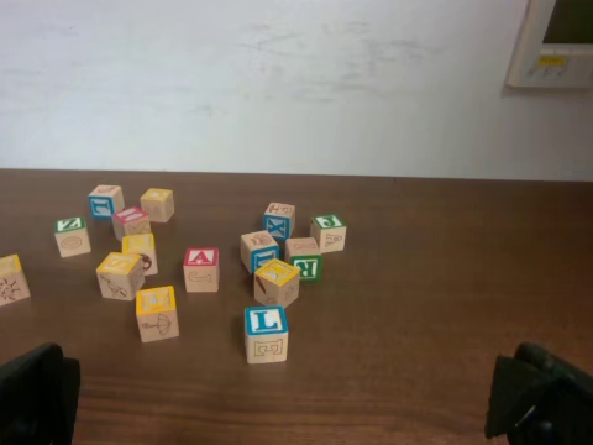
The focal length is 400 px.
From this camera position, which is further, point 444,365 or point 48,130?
point 48,130

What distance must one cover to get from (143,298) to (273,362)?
4.51 inches

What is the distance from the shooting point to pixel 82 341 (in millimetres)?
311

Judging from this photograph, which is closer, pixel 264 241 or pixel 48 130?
pixel 264 241

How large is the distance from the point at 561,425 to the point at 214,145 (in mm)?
583

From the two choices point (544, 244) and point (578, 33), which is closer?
point (544, 244)

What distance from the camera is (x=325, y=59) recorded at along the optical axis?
1.841 ft

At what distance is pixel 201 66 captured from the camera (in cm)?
55.3

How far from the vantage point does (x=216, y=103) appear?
579 mm

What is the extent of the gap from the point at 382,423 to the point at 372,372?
0.04 m

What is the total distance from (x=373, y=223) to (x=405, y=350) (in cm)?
20.9

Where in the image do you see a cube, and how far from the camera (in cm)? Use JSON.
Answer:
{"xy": [200, 267], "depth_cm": 36.2}

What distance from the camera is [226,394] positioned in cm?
27.9

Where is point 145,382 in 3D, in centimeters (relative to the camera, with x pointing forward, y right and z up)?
(28.2, -11.0, -11.6)

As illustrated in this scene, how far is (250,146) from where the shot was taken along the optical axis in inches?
24.19

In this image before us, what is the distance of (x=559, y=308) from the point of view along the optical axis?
1.274ft

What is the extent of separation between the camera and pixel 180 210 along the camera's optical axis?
20.23 inches

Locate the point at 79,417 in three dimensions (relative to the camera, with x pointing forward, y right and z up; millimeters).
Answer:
(255, -145, -130)
